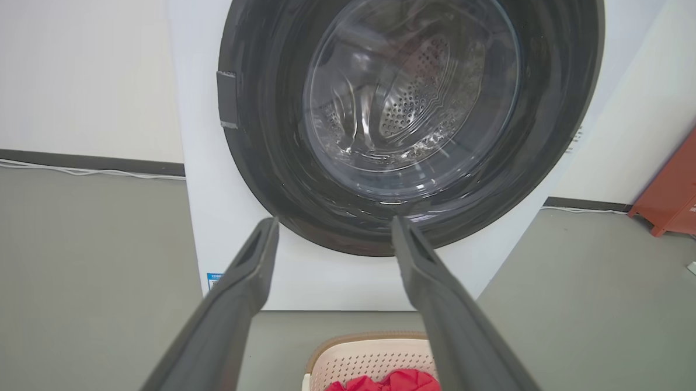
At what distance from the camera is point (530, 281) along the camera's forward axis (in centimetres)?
89.5

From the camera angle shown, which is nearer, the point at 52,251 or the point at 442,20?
the point at 442,20

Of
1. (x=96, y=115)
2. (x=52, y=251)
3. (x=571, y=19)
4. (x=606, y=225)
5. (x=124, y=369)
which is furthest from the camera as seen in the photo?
(x=606, y=225)

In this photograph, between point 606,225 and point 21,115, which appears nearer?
point 21,115

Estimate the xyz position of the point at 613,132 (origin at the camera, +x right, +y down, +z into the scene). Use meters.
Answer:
(1.145, -0.274, 1.228)

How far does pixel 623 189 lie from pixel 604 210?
133mm

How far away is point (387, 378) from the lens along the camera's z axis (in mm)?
512

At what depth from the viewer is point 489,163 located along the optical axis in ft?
1.56

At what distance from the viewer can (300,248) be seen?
1.680 ft

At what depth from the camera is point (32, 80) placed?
0.82 metres

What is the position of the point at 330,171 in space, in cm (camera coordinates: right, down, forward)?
(-2.8, -3.7, 44.4)

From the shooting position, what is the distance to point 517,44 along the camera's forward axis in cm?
37.7

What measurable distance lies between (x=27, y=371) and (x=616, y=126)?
196.9 cm

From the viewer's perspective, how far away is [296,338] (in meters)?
0.59

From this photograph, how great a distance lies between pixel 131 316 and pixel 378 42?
27.24 inches

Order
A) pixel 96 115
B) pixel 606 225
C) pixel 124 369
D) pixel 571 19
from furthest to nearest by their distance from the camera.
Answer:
pixel 606 225 → pixel 96 115 → pixel 124 369 → pixel 571 19

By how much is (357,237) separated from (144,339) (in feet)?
1.54

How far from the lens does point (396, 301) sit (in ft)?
2.12

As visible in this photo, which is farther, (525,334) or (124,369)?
(525,334)

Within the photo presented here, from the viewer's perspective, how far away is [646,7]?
0.36m

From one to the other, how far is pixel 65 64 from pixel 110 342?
33.54 inches

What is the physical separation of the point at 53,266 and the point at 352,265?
703 mm

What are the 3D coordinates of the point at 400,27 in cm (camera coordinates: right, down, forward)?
(6.6, -21.2, 36.5)
